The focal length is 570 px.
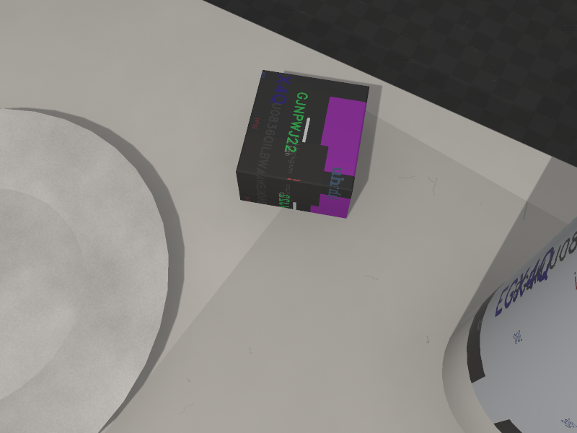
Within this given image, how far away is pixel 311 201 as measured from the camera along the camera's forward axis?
0.942ft

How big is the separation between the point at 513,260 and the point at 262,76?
0.160 m

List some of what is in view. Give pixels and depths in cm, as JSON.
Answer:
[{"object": "box", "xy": [302, 143], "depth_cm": 27.9}]

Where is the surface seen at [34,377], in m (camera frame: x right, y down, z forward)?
(-0.116, 0.074, 0.259)

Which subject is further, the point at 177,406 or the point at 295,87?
the point at 295,87

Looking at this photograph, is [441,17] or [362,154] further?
[441,17]

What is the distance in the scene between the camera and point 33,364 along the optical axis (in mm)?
261

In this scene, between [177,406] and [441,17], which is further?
[441,17]

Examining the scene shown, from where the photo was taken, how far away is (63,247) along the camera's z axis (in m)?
0.286

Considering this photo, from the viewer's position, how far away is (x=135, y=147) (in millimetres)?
316

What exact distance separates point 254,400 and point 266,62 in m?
0.195

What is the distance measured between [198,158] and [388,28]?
40.76 inches

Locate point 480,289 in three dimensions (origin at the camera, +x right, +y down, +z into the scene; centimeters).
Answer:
(9.6, 3.6, 28.2)

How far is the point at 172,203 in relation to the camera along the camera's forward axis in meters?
0.302

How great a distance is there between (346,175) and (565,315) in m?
0.140

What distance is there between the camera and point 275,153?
0.909 feet

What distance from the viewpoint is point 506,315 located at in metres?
0.189

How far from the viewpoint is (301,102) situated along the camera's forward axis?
29.0 centimetres
